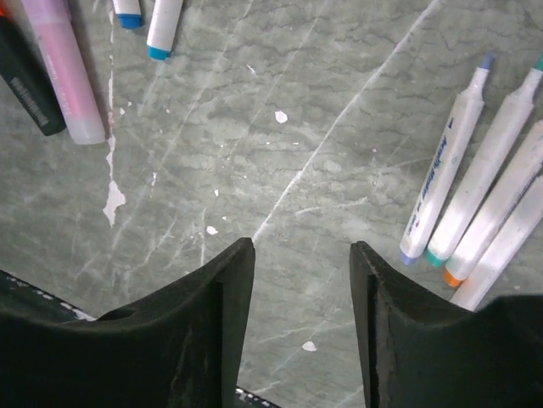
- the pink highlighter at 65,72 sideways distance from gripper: left 14.8 cm
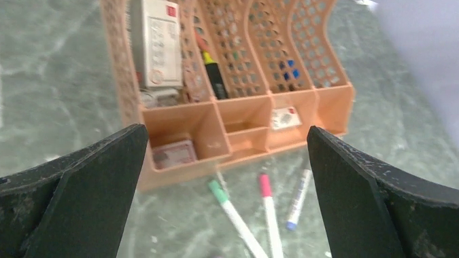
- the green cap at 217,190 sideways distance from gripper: left 1.9 cm
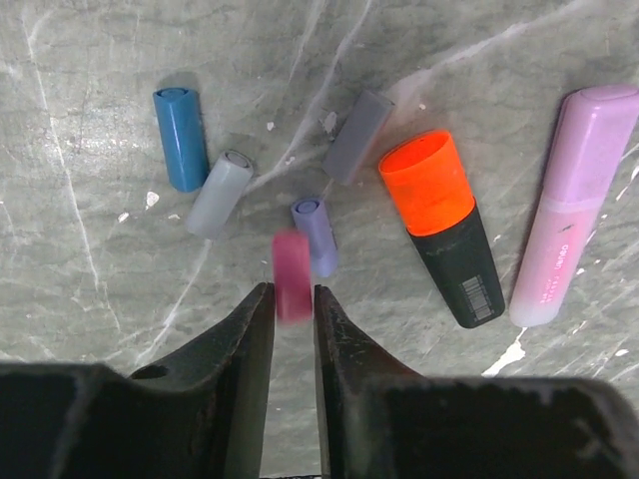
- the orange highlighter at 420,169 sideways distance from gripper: right 4.2 cm
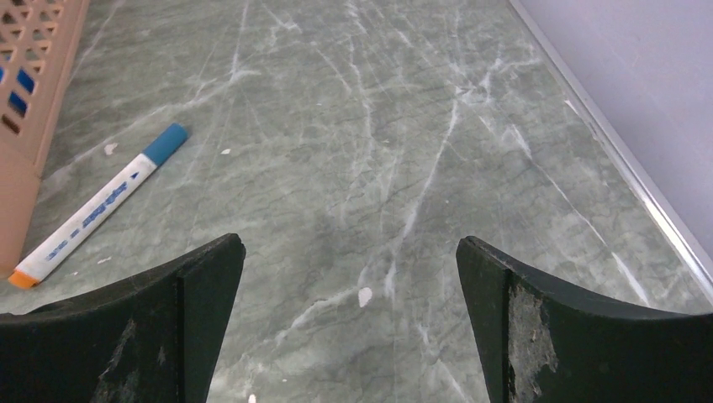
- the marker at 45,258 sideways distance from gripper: left 16.3 cm
